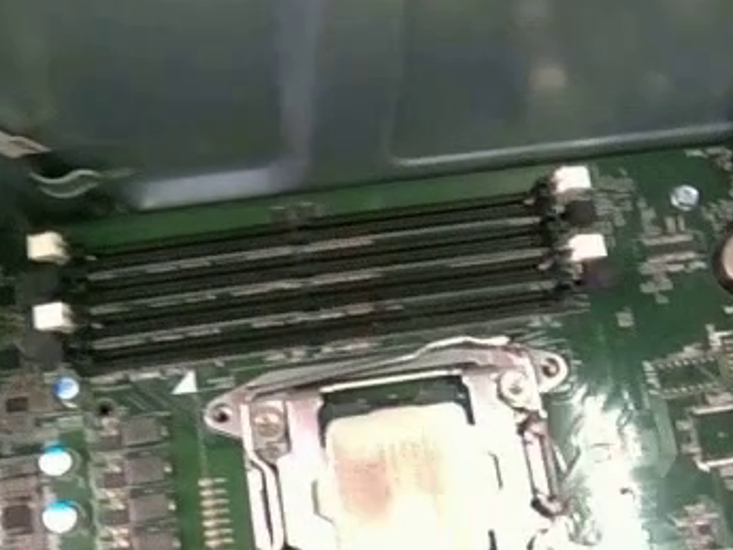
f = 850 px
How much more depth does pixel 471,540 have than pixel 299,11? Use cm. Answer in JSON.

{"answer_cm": 3.8}

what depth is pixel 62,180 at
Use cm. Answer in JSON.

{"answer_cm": 22.5}

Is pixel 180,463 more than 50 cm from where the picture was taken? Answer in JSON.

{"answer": false}

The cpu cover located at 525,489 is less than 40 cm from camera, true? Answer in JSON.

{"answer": true}

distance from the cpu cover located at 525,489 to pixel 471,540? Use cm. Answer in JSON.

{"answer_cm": 2.0}

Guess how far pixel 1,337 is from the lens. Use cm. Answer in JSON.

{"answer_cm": 23.4}

